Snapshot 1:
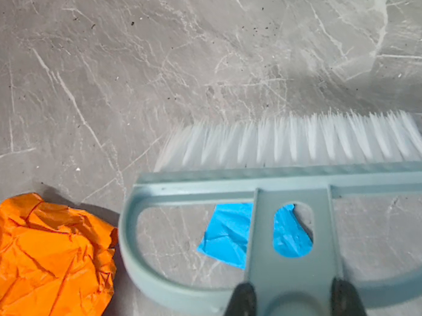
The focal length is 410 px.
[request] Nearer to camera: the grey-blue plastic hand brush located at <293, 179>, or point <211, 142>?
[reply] the grey-blue plastic hand brush located at <293, 179>
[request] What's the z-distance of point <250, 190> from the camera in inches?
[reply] 5 in
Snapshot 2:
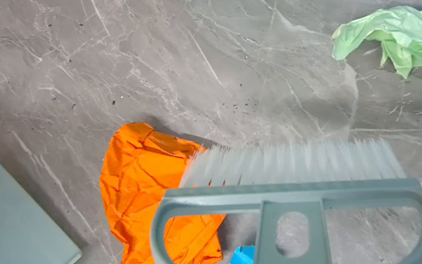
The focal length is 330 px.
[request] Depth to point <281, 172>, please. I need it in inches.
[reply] 5 in
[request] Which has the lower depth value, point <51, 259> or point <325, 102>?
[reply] point <325, 102>
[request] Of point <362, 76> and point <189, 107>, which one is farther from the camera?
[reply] point <189, 107>
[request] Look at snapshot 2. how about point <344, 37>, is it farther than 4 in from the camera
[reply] yes
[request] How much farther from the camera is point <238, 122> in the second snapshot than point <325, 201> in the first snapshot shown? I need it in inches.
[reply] 6 in
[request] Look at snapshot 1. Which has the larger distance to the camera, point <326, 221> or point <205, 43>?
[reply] point <205, 43>
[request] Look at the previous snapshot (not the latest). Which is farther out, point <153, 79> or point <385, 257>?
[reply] point <153, 79>
